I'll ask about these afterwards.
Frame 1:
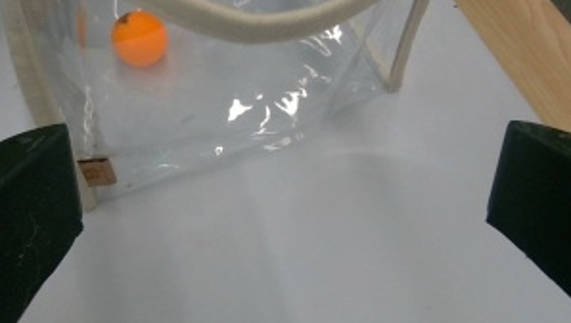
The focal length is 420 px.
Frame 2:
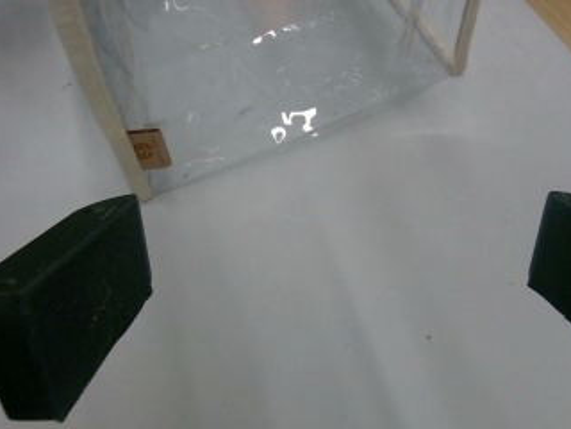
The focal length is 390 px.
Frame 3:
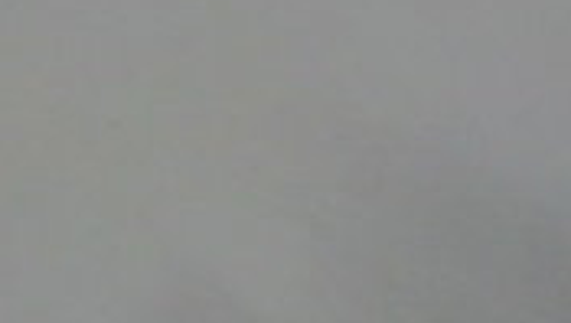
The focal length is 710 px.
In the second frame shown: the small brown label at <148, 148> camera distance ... 224 mm
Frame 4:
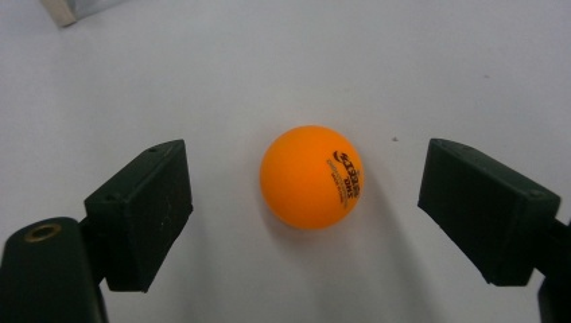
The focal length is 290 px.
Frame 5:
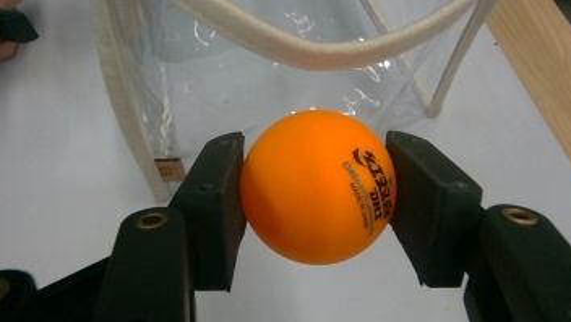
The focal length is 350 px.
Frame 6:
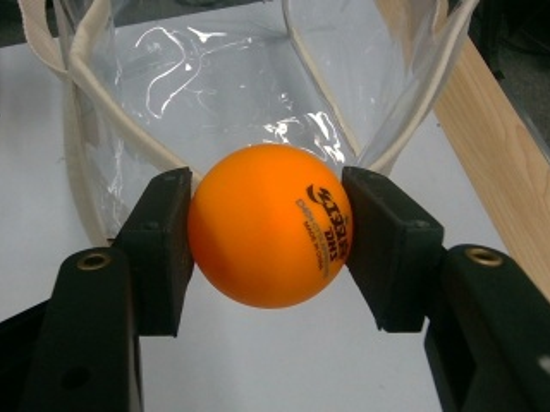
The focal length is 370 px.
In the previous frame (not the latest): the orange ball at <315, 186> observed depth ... 85 mm
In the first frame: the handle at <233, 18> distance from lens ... 103 mm
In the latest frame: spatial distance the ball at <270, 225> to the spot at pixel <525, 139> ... 429 mm
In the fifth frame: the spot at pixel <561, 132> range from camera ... 323 mm
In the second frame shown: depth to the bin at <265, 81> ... 291 mm
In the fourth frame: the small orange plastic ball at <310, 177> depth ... 99 mm
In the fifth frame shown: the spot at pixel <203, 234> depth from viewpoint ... 78 mm
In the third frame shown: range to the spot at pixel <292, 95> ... 208 mm
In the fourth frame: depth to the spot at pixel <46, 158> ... 146 mm
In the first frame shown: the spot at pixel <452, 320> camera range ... 272 mm
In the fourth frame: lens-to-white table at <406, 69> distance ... 151 mm
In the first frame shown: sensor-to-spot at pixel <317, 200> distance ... 293 mm
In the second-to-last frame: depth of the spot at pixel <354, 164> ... 88 mm
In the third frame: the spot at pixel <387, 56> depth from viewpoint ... 217 mm
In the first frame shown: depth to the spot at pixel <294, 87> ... 324 mm
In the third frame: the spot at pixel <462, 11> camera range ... 231 mm
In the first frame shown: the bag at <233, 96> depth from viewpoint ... 317 mm
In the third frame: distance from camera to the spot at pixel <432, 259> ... 164 mm
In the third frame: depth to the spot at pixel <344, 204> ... 178 mm
